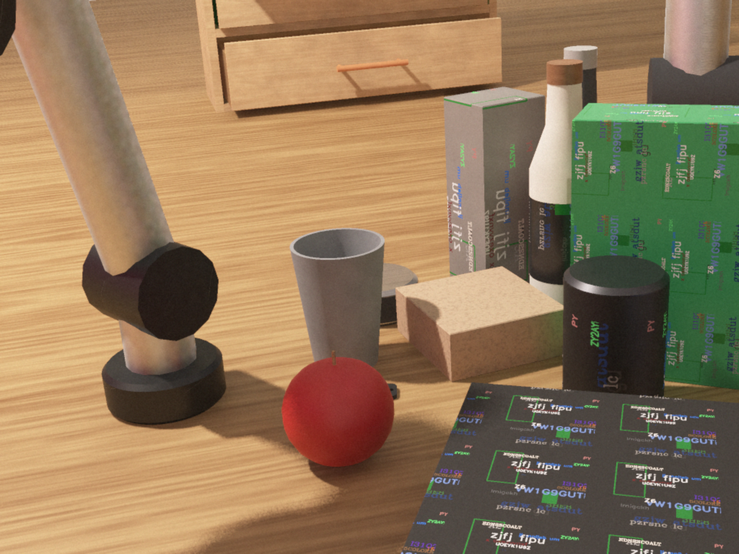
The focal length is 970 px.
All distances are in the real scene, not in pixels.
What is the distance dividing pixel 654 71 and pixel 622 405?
698 mm

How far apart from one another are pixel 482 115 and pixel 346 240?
16.8 cm

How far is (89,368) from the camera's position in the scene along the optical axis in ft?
2.81

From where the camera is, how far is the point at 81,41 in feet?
2.12

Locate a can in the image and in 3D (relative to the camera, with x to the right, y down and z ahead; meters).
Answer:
(615, 326), at (0.170, 0.034, 0.673)

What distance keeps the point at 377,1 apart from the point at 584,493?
1.51 metres

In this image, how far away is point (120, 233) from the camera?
706mm

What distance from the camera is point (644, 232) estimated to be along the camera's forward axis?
73.2cm

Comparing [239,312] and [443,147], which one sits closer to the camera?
[239,312]

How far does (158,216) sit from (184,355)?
0.379 feet

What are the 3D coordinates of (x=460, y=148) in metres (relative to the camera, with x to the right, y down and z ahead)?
(0.085, -0.120, 0.911)

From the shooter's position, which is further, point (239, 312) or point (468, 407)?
point (239, 312)

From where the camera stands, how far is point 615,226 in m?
0.74

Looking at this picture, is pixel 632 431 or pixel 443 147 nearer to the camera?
pixel 632 431

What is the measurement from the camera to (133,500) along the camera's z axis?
0.66 meters

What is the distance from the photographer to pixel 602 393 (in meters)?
0.64

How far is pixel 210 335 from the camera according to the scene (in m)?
0.91

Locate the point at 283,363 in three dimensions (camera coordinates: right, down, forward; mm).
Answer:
(-74, 75, 841)
